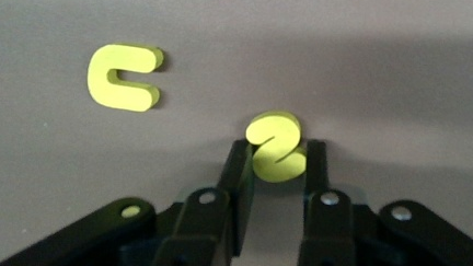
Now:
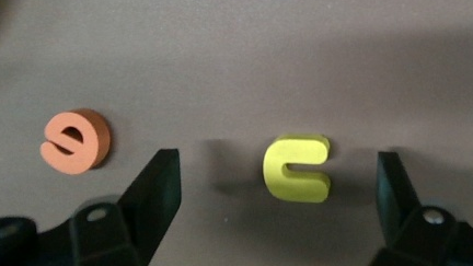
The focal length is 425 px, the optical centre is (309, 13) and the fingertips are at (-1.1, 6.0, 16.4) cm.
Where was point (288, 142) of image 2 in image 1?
[118, 48]
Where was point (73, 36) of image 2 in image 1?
out of view
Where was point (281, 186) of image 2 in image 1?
[104, 91]
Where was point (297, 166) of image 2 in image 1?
[124, 74]
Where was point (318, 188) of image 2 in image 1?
[142, 98]
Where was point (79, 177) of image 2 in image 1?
out of view
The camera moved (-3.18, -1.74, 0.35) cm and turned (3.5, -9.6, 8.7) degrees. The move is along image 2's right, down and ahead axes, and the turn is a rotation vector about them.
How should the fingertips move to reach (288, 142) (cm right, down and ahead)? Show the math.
In image 1: (118, 48)
Lens distortion: small
Without the rotation = (118, 48) rotated by (-3.5, 9.6, -8.7) degrees = (206, 94)
Disparity in x = 206 - 288 = -82 px
Pixels from centre = 206 - 309 = -103 px
Depth = (focal length * move right - pixels from centre * move ahead) / disparity = (425 * (-3.18) - (-103) * 0.35) / (-82) = (-1351.5 - (-36.05)) / (-82) = -1315.45 / (-82) = 16.0 cm
Right of the camera = (x - centre x) * depth / focal length = (288 - 309) * 16.0 / 425 = -0.8 cm
Down from the camera = (y - centre y) * depth / focal length = (142 - 13) * 16.0 / 425 = 4.9 cm
Offset = (right, down, depth) - fingertips = (-0.8, 4.9, 16.0) - (-1.1, 6.0, 16.4) = (0.3, -1.1, -0.4) cm
Would the fingertips close on that exact spot? maybe
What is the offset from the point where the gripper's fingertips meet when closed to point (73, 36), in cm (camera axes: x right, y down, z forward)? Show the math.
In image 1: out of view, so can't triangulate
Depth ≈ 17.8 cm
Right of the camera = (x - centre x) * depth / focal length = (73 - 309) * 17.8 / 425 = -9.9 cm
Down from the camera = (y - centre y) * depth / focal length = (36 - 13) * 17.8 / 425 = 1.0 cm
Offset = (right, down, depth) - fingertips = (-9.9, 1.0, 17.8) - (-1.1, 6.0, 16.4) = (-8.8, -5.0, 1.4) cm
Would the fingertips close on that exact spot? no
